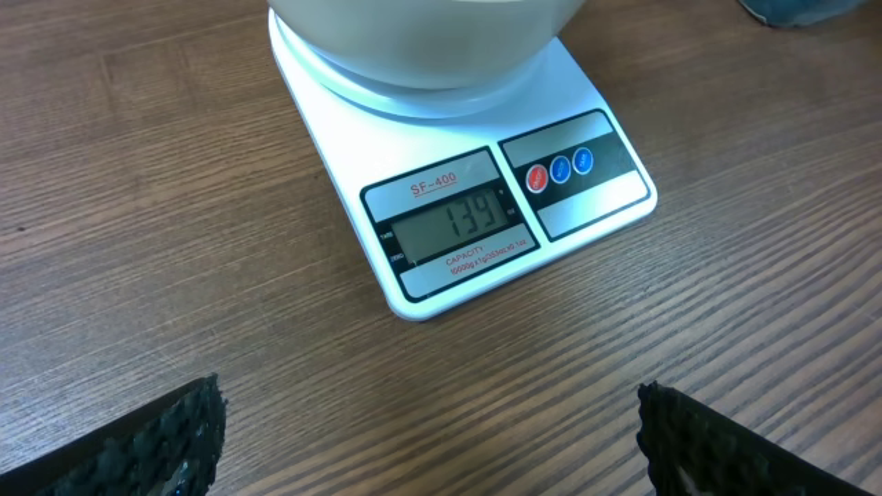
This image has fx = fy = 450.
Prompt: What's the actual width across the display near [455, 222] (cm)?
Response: 1.9 cm.

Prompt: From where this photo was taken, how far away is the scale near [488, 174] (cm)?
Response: 21.1 cm.

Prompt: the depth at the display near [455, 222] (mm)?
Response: 200 mm.

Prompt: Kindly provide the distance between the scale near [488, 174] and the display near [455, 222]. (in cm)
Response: 3.0 cm.

